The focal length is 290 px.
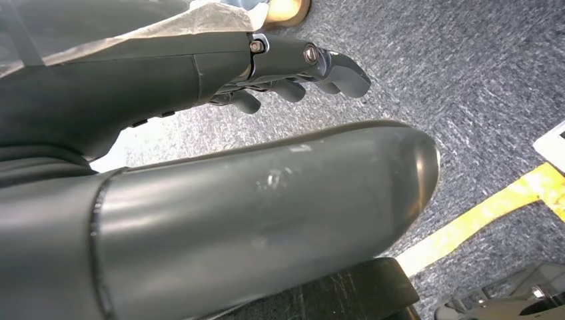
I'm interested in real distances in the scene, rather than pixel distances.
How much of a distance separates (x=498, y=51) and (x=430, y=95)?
14.1 cm

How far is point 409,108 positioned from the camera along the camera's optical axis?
646 millimetres

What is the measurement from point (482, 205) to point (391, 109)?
0.28 meters

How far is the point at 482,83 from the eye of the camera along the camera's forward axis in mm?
563

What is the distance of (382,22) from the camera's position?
0.75 m

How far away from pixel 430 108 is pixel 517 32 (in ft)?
0.66

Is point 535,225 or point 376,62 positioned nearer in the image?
point 535,225

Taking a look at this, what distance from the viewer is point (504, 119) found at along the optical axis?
52.6cm

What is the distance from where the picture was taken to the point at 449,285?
20.49 inches

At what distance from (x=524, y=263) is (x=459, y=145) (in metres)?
0.22

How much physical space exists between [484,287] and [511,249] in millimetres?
81

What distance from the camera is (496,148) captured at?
52.3 cm

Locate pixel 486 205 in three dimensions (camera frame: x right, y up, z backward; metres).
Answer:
(0.368, -0.085, -0.514)

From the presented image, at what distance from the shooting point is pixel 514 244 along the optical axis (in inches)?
18.85

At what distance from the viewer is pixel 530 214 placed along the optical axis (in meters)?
0.47

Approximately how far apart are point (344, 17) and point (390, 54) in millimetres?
212

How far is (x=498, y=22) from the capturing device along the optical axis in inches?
22.52

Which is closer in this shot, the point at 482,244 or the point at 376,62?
the point at 482,244

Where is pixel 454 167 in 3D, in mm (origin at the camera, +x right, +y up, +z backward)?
(335, -19, -559)

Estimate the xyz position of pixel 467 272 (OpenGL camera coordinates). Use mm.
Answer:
(329, -205, -508)

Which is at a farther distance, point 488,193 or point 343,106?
point 343,106
